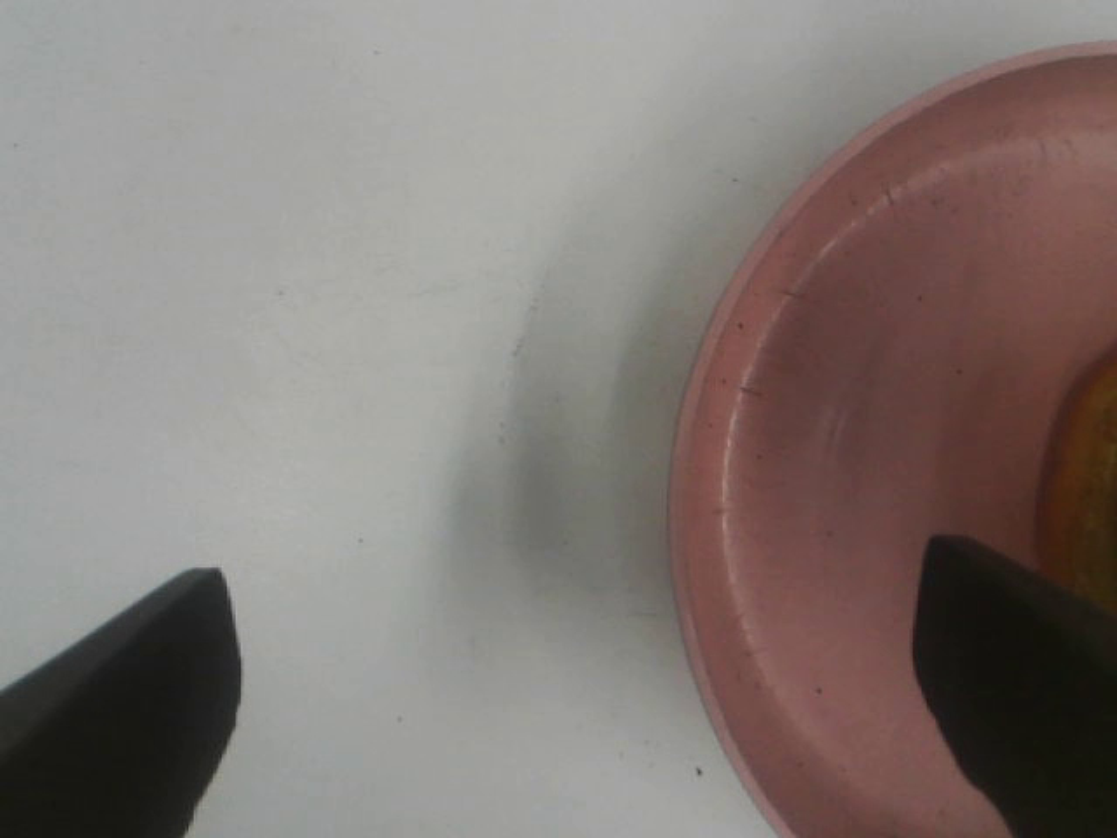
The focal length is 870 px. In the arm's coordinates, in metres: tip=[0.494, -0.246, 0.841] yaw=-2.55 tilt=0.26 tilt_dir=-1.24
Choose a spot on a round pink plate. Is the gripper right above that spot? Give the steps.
Round pink plate: pixel (904, 330)
Spot straight below the gripper: (523, 472)
Gap right in the image ≈ 0.090 m
Gap up in the image ≈ 0.035 m
Image right, in the arm's axes = (cos(yaw), sin(yaw)) = (cos(-2.55), sin(-2.55)) = (-0.830, -0.558)
Image up, in the arm's axes = (-sin(yaw), cos(yaw)) = (0.558, -0.830)
Move = gap right × image right + gap up × image up = 0.090 × (-0.830, -0.558) + 0.035 × (0.558, -0.830) = (-0.055, -0.079) m
Goal = tip + move = (0.494, -0.246) + (-0.055, -0.079) = (0.439, -0.325) m
Length of the move = √((-0.055)² + (-0.079)²) = 0.096 m
Lined up (within 0.02 m)? 0.096 ≥ 0.02, so no
